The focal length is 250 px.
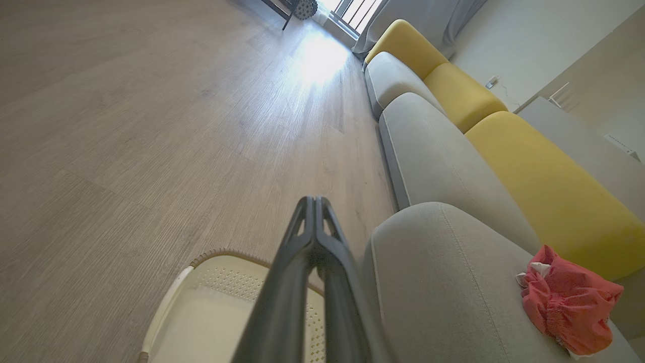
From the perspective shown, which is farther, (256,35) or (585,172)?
(256,35)

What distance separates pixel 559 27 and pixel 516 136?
135.9 cm

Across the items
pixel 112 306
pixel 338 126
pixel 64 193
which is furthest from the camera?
pixel 338 126

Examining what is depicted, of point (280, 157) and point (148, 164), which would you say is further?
point (280, 157)

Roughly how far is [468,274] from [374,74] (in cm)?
212.3

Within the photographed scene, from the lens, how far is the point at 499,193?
3.421 ft

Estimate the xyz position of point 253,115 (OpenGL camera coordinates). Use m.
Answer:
(-0.270, 0.237, -0.991)

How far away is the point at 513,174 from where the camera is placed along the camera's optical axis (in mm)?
1318

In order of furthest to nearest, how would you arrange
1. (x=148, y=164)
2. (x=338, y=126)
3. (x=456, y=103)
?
(x=456, y=103), (x=338, y=126), (x=148, y=164)

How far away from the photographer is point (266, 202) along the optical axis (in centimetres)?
73.6

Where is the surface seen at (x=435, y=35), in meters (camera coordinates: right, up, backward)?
(1.439, 1.745, -3.042)

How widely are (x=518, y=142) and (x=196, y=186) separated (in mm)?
1665

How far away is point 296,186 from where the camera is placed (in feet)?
2.827

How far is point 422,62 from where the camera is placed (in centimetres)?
261.9

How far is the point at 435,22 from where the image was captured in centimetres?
299.4

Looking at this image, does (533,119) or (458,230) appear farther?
(533,119)

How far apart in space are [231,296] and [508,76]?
267.7cm

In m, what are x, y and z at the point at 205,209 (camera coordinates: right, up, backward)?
(-0.280, -0.086, -0.603)

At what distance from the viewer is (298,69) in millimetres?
1630

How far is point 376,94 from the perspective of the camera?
1.940 m

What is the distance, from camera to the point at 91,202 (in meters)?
0.467

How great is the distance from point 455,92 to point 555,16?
3.554 feet

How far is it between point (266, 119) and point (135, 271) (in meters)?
0.721
